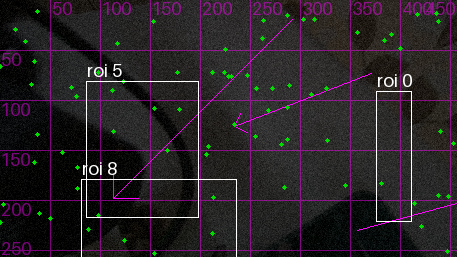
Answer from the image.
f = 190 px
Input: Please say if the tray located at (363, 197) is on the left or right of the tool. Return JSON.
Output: {"result": "right"}
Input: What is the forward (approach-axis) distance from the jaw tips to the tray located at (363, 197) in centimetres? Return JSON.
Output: {"result_cm": 13.6}
